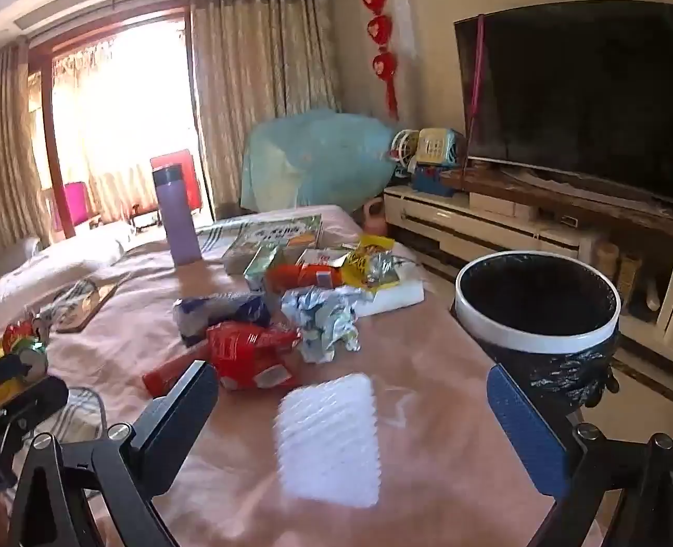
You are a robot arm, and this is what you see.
Measured in 3D, the distance from the spot at pixel (169, 80) to the spot at pixel (487, 19) is 2007 mm.
Given the spot at pixel (414, 480) and the spot at pixel (169, 80), the farther one from the lens is the spot at pixel (169, 80).
When the spot at pixel (513, 100) and the spot at pixel (293, 11) are compared by camera distance, the farther is the spot at pixel (293, 11).
The spot at pixel (523, 74) lies at roughly 889 mm from the camera.
The spot at pixel (487, 19) sits 867 mm from the camera.
The spot at pixel (513, 100) lies at a distance from the spot at pixel (414, 480) of about 1336 mm.
